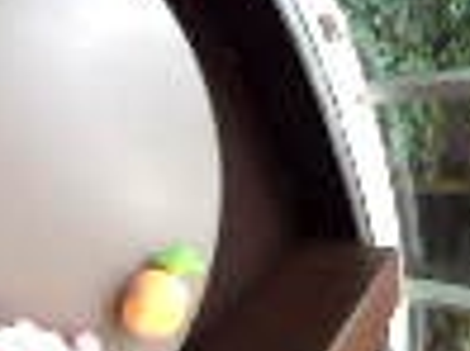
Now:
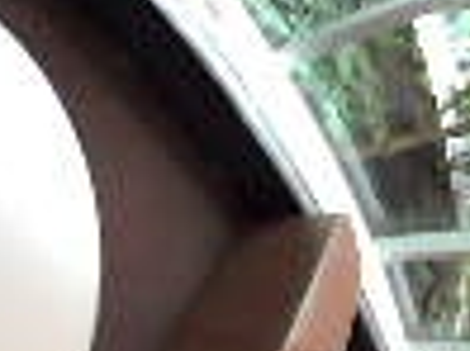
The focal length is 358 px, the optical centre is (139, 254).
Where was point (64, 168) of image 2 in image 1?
[202, 169]
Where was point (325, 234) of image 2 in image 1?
[375, 267]
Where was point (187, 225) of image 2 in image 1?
[250, 225]
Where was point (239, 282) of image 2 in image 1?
[286, 290]
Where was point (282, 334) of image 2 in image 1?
out of view
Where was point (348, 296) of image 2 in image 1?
[379, 329]
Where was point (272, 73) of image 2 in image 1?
[361, 101]
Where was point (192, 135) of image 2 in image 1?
[273, 141]
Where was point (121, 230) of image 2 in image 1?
hidden
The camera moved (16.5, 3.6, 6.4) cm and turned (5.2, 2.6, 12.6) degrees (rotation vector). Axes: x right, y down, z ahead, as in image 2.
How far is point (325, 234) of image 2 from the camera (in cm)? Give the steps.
Same point in image 1: (375, 267)
Lens distortion: too large to triangulate
Depth by eye: about 104.5 cm
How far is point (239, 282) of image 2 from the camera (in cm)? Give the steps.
Same point in image 1: (286, 290)
Lens distortion: too large to triangulate
Depth by eye: about 118.5 cm
